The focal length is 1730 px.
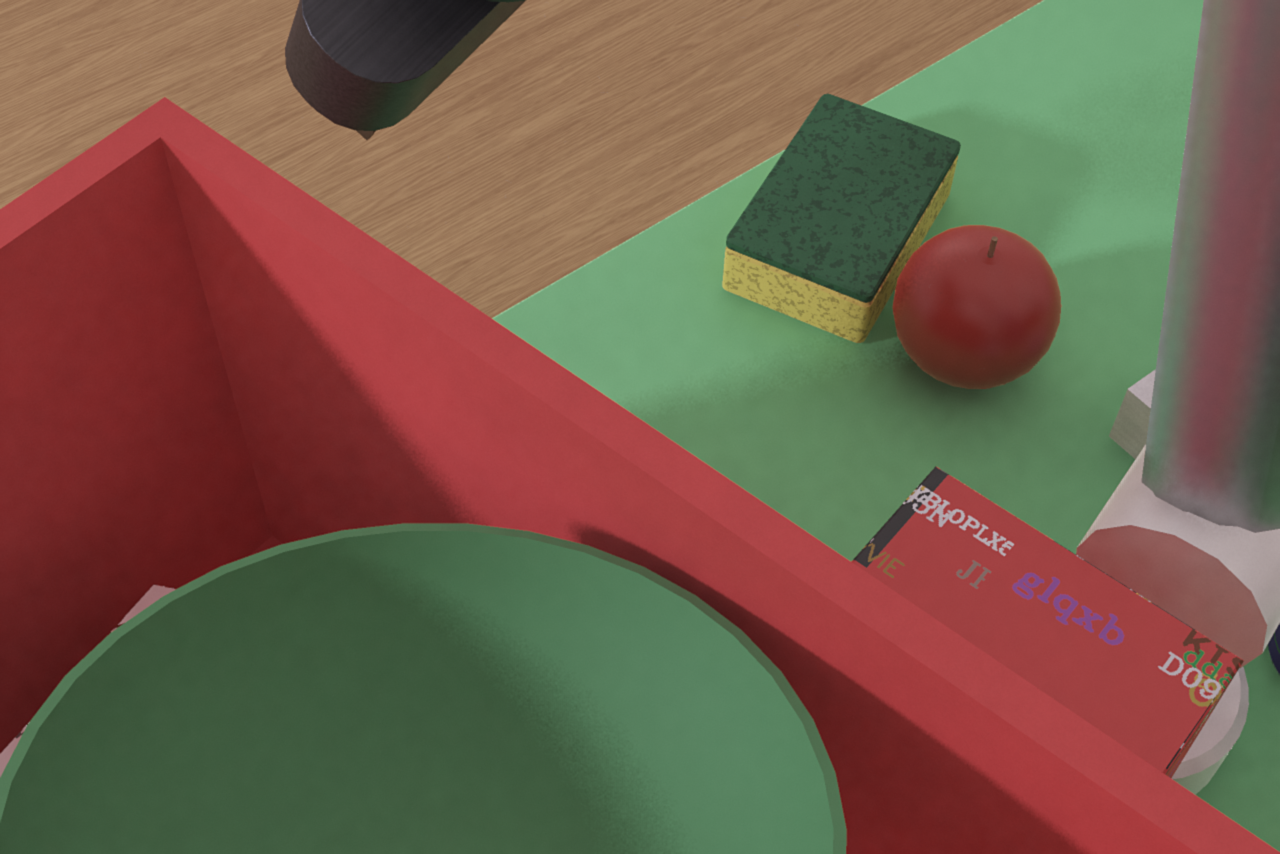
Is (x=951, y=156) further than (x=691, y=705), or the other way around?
(x=951, y=156)

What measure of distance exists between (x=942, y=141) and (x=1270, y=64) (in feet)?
1.287

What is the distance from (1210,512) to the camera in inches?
19.93

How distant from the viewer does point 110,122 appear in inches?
66.96

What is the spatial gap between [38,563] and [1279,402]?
0.392m

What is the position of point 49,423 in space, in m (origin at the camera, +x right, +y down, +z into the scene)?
(-0.185, -0.001, 0.542)

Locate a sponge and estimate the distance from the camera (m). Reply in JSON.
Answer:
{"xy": [840, 217], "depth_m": 0.752}

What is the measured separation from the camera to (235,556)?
0.673 metres

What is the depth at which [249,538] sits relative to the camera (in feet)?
2.212

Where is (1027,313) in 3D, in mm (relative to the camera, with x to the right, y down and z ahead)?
(156, -46, 696)

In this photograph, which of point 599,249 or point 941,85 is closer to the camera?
point 941,85

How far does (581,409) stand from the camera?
1.493 feet

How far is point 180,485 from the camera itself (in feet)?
2.026

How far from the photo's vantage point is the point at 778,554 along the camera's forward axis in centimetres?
43.0

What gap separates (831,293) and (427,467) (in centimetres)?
25.7

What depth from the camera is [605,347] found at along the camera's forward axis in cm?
75.1

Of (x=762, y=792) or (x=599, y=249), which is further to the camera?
(x=599, y=249)

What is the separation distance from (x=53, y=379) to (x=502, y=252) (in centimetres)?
108.8
